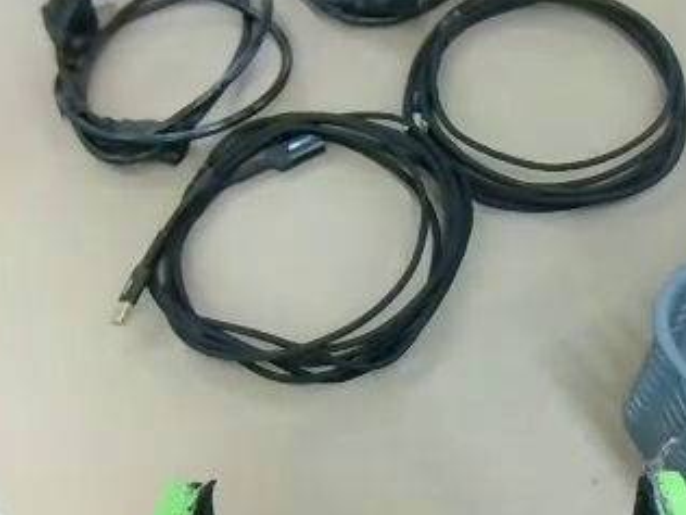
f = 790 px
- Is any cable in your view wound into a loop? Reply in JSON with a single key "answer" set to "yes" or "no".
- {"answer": "yes"}
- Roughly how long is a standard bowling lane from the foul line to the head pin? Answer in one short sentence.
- It is about 18 metres (60 feet) long.
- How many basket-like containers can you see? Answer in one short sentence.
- There is one, partly in view.
- Is the coils at [313, 237] nearer to the camera than pixel [189, 511], or the other way round?
- Pixel [189, 511]
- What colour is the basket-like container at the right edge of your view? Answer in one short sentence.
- The container is greyish blue.
